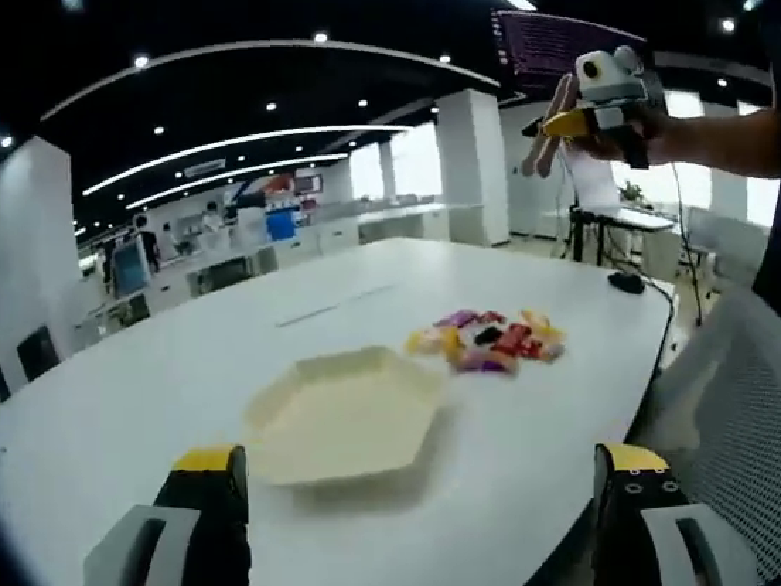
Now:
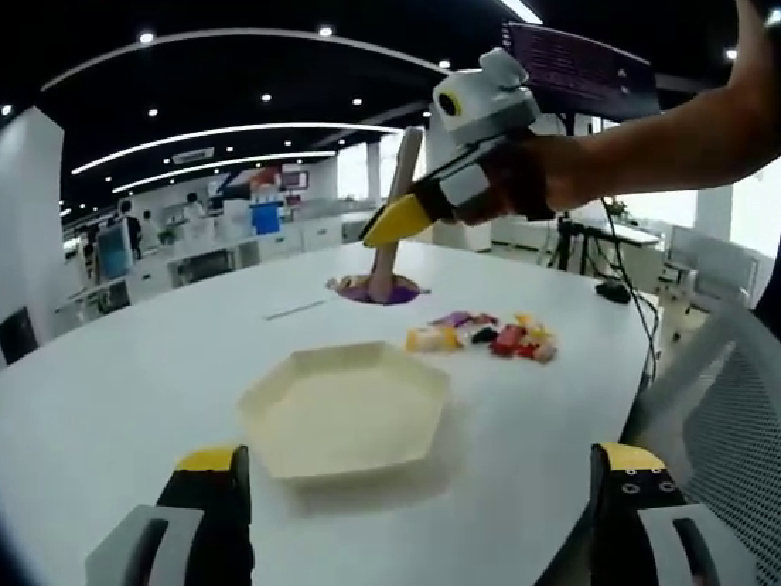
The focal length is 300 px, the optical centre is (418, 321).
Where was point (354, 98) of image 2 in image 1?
[359, 100]
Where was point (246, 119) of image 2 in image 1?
[254, 129]
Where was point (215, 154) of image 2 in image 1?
[227, 165]
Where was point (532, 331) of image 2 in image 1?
[538, 329]
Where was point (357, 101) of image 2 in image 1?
[363, 102]
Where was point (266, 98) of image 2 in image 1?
[271, 107]
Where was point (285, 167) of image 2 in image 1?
[298, 172]
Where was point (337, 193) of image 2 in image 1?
[352, 194]
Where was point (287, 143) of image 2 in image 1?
[298, 149]
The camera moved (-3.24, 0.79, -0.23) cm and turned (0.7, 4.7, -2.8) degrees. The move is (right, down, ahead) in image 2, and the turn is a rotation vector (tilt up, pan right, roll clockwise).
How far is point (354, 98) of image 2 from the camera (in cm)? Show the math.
Match in image 1: (359, 100)
Lens distortion: too large to triangulate
Depth by eye ≈ 381.9 cm
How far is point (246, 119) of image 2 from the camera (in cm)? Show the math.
Match in image 1: (254, 129)
Lens distortion: too large to triangulate
Depth by eye ≈ 362.5 cm
